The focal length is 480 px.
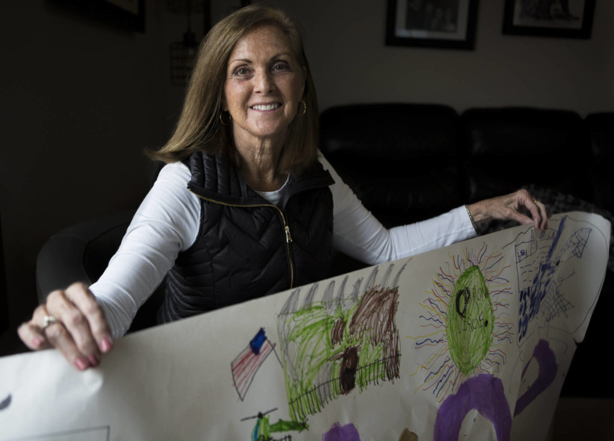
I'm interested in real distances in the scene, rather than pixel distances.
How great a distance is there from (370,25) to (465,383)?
2423mm

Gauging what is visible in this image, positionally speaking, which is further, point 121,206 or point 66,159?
point 121,206

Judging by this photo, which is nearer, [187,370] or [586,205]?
[187,370]

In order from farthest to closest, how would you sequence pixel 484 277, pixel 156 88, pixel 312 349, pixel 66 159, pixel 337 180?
pixel 156 88, pixel 66 159, pixel 337 180, pixel 484 277, pixel 312 349

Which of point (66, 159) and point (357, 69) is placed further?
point (357, 69)

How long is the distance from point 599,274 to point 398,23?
81.4 inches

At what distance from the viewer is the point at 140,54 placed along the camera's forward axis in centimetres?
239

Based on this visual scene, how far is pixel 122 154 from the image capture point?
7.07 feet

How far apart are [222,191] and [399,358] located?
0.48 meters

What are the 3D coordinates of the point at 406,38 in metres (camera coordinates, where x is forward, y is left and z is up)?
(2.85, -0.60, 1.09)

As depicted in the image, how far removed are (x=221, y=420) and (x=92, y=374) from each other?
0.60 ft

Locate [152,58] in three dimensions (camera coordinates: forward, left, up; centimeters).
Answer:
(261, 84, 89)

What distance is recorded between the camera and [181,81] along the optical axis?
2.77m

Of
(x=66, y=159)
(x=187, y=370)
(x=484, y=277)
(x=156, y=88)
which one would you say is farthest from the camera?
(x=156, y=88)

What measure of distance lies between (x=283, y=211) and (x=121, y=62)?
148cm

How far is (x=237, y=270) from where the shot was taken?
1.02 metres

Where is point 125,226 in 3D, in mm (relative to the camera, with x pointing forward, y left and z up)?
(1375, 524, -18)

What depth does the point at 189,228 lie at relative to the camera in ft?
3.17

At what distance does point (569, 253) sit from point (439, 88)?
198cm

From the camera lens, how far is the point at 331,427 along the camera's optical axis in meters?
0.74

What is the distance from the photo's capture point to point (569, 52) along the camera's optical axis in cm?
298

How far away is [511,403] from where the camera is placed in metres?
1.03

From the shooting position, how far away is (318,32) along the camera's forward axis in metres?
2.84
